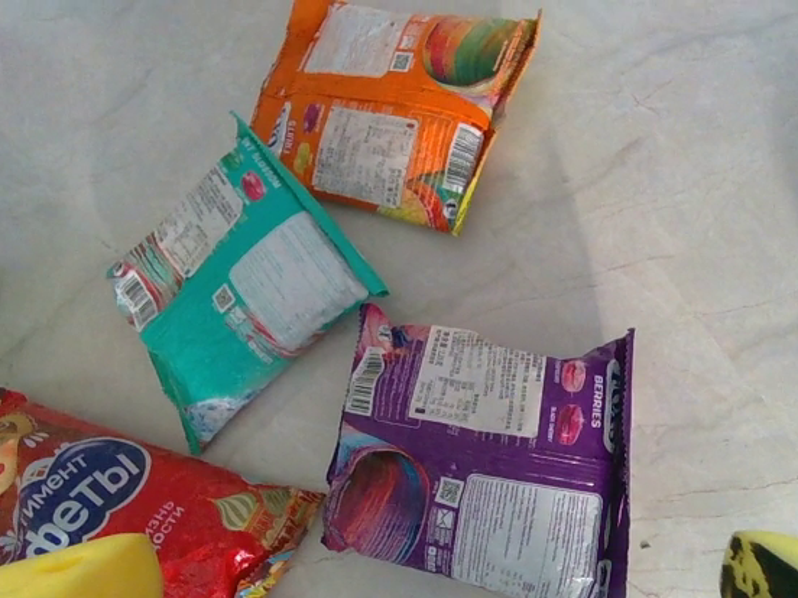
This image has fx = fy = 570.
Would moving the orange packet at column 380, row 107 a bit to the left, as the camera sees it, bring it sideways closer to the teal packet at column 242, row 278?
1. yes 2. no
1.

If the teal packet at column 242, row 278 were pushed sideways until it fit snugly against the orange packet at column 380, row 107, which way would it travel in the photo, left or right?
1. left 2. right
2.

